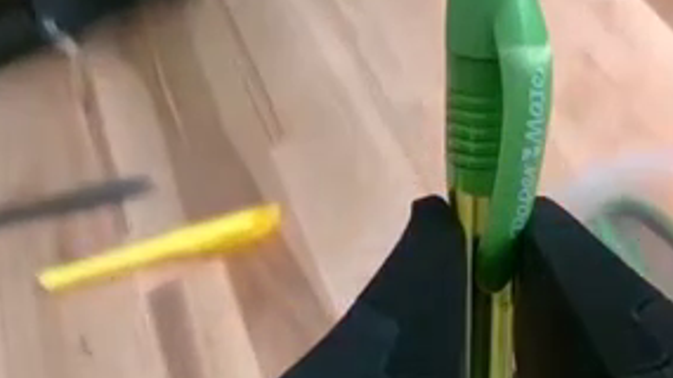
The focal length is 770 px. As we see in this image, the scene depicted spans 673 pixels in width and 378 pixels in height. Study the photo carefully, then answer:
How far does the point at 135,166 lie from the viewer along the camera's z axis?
0.46m

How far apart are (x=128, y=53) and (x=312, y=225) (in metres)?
0.19

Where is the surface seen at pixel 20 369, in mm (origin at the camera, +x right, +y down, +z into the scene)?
(-159, 90, 417)

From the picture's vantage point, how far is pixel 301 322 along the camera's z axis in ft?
1.24

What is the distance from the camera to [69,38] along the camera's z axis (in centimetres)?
52.0

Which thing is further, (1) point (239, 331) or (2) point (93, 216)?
(2) point (93, 216)

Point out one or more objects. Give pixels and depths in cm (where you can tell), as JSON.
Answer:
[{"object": "green pen", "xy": [489, 27], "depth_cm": 8.7}, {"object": "clip", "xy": [482, 246]}]

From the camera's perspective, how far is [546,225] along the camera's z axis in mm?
91

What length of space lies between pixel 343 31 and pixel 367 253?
146 millimetres

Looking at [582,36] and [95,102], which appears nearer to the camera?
[582,36]

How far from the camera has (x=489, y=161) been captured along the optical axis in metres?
0.09

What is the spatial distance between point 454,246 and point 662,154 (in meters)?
0.27

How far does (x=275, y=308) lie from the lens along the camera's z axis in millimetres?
386

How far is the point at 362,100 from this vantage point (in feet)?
1.41

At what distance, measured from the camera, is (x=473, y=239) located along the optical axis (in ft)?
0.30

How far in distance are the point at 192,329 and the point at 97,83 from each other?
0.626 feet

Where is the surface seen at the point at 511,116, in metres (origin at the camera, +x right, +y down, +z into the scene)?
(0.021, -0.008, 0.088)

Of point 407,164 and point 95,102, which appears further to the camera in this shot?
point 95,102
